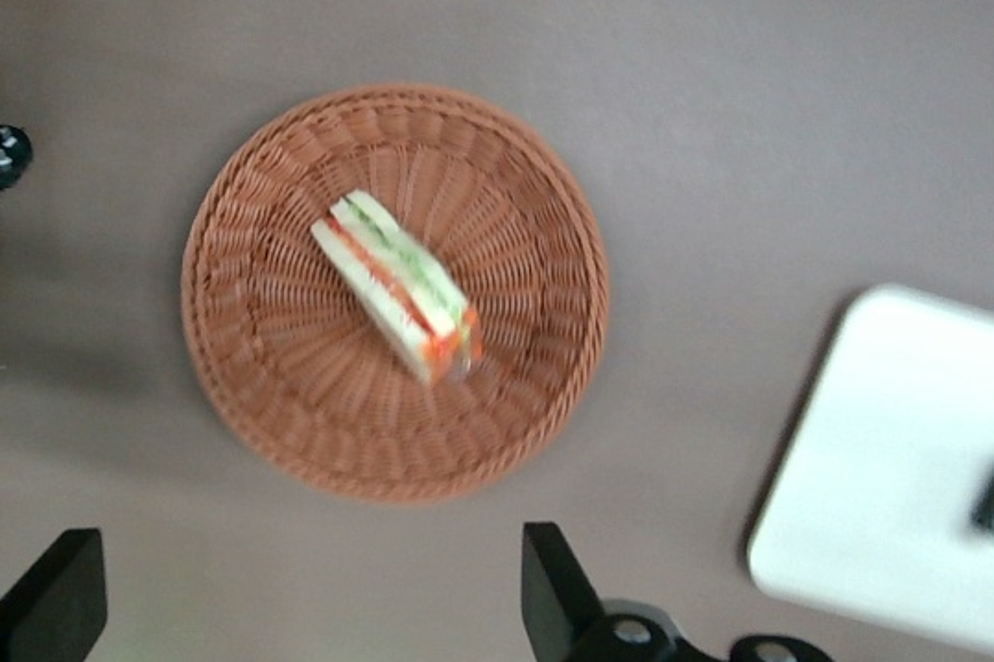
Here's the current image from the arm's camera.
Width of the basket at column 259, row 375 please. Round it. About 29 centimeters.
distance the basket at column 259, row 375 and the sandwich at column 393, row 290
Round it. About 15 centimeters.
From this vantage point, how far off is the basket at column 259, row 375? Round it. About 53 centimeters.
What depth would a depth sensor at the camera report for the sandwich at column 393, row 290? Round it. About 44 centimeters.
